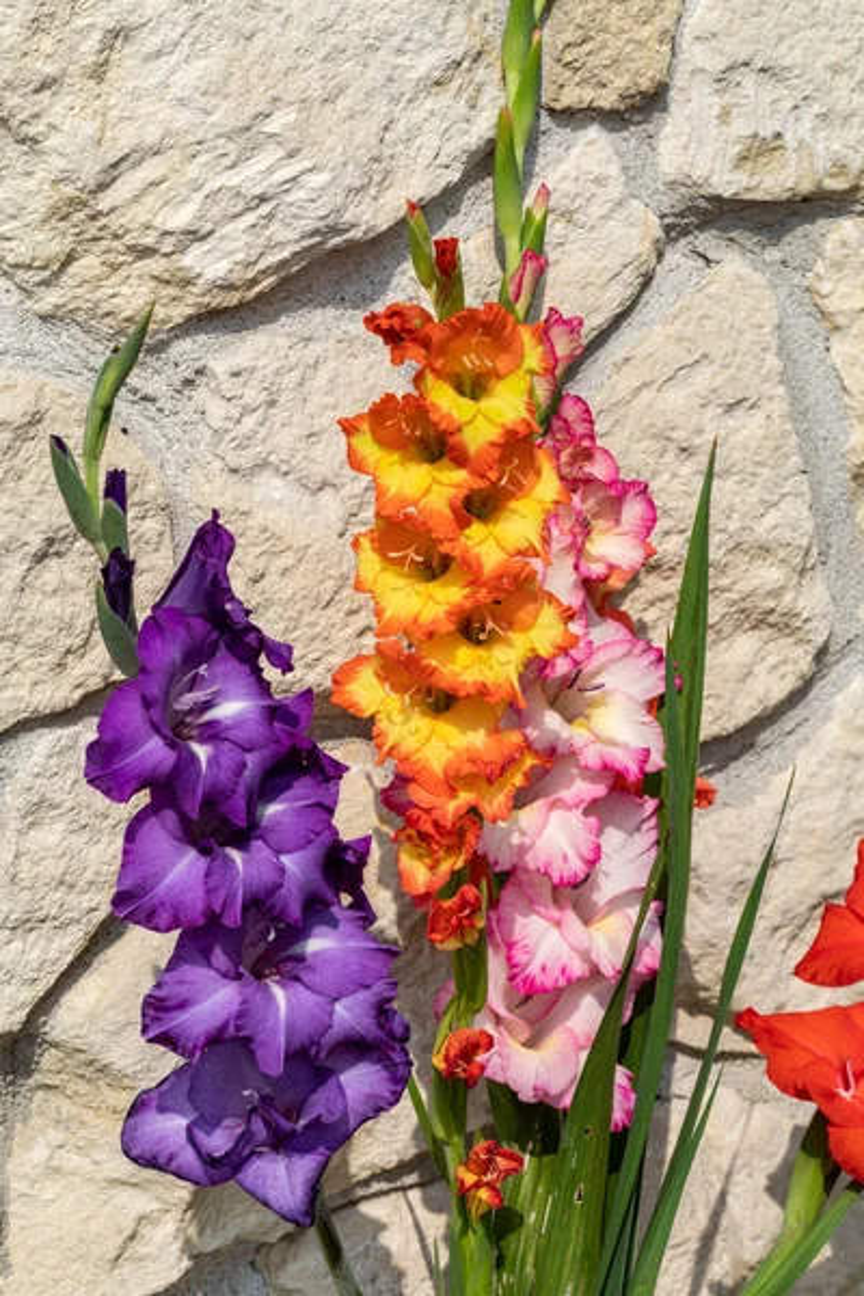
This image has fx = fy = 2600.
The real-world distance between the purple gladiolus located at column 243, row 903 and the purple petal located at column 219, row 595 is approximately 0.17 meters.
The camera sees the green leaf located at column 672, row 847 at a depth of 1.51 meters.
The green leaf located at column 672, row 847 lies at a distance from the spot at pixel column 690, row 126 of about 0.47 meters.
